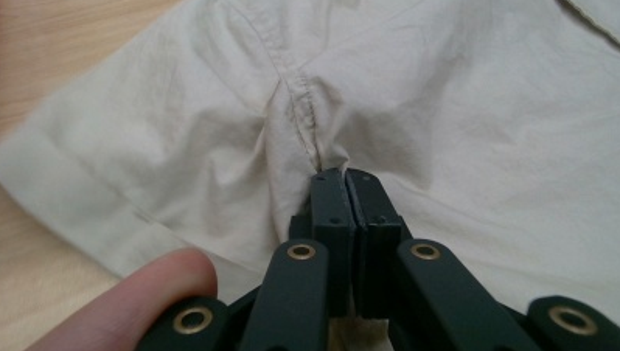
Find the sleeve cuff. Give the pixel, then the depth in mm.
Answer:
(53, 179), 99 mm

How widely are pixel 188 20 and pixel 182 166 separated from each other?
0.079 m

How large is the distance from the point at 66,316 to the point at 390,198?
0.101m

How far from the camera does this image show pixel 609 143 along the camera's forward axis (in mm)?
114

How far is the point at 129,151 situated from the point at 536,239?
4.81 inches

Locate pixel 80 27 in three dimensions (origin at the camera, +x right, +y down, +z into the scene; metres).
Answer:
(-0.113, -0.073, 0.167)

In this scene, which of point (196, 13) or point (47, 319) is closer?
point (47, 319)

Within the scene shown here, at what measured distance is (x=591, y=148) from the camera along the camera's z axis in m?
0.113

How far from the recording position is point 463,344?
4.8 cm

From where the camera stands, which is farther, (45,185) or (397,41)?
(397,41)

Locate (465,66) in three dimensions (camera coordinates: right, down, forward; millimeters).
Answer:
(65, -46, 140)

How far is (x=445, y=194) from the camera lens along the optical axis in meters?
0.102

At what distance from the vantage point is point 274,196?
96 mm

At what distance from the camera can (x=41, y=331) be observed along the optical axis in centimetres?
9.5

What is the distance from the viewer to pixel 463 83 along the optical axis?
0.443ft

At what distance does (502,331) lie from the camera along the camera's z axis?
0.049 m

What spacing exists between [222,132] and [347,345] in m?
0.072

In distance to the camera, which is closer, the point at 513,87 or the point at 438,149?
the point at 438,149
